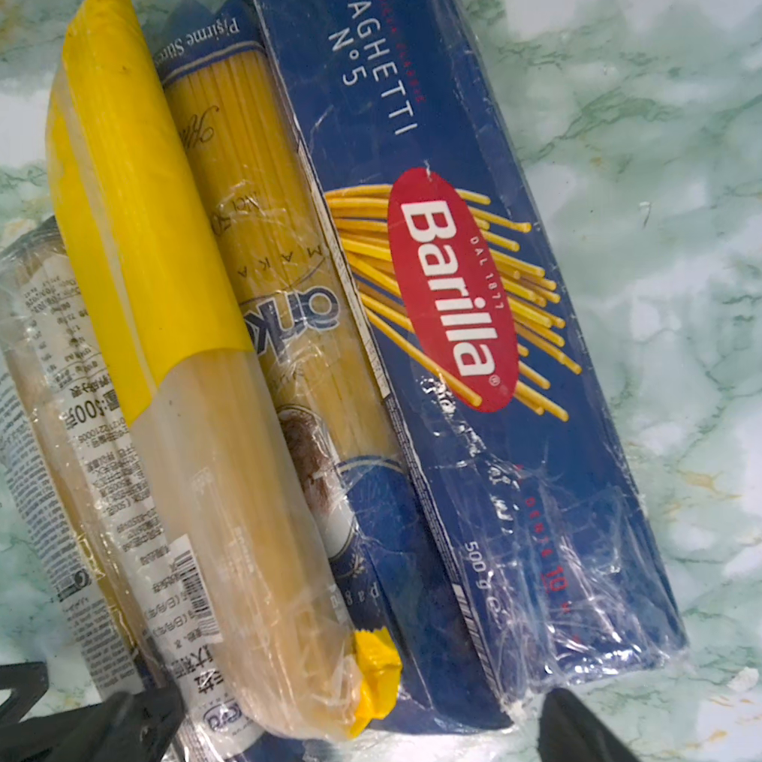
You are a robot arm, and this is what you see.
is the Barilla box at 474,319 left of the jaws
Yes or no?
no

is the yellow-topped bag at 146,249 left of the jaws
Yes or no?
yes

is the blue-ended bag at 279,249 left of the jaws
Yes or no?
yes

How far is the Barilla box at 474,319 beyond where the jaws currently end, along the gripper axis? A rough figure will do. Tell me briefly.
Approx. 10 centimeters.

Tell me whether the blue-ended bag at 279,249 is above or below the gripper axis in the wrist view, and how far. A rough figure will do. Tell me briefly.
Estimate: 6 centimeters up.

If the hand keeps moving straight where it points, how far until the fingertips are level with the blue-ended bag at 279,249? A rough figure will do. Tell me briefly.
About 14 centimeters along the axis.

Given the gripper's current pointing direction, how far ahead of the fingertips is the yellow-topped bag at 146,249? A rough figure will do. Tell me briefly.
Roughly 12 centimeters ahead of the tips.

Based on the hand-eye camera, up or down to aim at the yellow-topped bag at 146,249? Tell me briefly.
Should be up.

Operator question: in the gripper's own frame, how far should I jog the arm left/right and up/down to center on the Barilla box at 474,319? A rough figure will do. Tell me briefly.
Shift 5 centimeters right and 4 centimeters up.

